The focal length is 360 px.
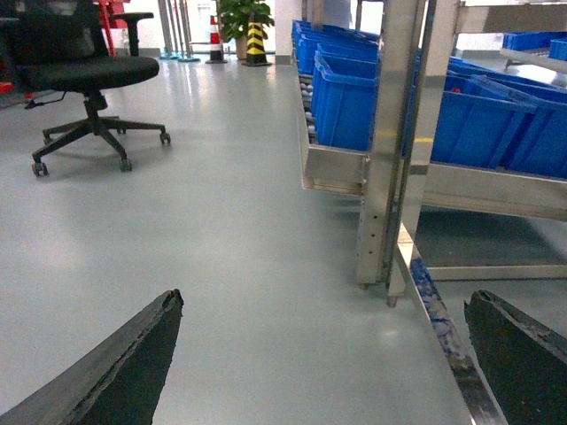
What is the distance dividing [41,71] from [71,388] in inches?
68.22

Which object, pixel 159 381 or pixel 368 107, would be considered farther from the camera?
pixel 368 107

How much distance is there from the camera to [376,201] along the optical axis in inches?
30.93

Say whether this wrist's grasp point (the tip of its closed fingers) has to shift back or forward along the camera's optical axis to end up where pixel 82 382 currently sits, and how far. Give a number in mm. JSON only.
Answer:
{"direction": "back", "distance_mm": 34}

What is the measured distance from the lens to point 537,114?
2.617ft

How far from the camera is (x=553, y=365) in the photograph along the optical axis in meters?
0.069

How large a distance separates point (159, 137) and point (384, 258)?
1.625 meters

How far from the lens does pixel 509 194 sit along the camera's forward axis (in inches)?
33.66

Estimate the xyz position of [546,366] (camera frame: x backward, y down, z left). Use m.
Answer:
(-0.071, 0.030, -0.052)

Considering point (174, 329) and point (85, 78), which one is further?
point (85, 78)

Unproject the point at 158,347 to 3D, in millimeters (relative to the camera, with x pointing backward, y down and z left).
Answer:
(-88, 32, 33)

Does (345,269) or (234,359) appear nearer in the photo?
(234,359)

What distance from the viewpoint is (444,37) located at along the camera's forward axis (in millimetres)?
564

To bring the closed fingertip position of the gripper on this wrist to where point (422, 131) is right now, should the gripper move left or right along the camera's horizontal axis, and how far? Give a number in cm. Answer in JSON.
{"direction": "right", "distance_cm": 23.4}

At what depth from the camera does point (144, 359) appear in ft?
0.269

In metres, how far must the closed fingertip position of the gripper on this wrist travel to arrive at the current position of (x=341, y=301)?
0.834

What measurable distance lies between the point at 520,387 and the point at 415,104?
638 mm

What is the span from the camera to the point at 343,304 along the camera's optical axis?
0.895 m

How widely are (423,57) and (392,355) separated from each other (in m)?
0.594

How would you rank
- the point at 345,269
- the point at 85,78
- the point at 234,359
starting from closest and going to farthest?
the point at 234,359
the point at 345,269
the point at 85,78

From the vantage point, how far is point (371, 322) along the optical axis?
2.762ft

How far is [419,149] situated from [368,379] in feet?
1.538

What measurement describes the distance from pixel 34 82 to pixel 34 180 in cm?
41.1

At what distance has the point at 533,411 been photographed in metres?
0.076

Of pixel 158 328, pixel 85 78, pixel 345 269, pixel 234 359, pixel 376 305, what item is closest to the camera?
pixel 158 328

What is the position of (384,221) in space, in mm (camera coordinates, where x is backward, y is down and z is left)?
(-813, 3, -220)

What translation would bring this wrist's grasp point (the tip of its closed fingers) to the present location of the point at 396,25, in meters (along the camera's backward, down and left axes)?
(-0.511, -0.365, -0.178)
